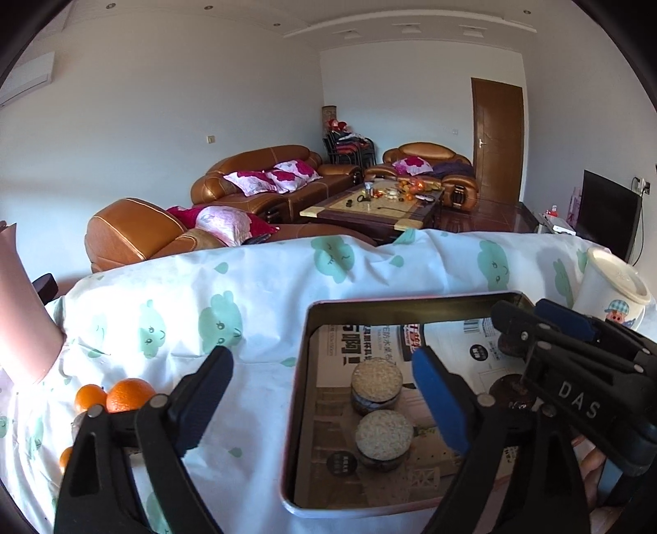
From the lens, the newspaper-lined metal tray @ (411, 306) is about 0.2 m away.
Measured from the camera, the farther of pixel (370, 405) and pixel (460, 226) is pixel (460, 226).
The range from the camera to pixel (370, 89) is 3.3 m.
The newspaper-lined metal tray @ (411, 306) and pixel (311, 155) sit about 3.7 m from each other.
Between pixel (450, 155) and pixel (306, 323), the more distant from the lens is pixel (450, 155).
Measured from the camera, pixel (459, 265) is 0.2 m away.
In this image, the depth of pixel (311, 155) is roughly 3.4 m.
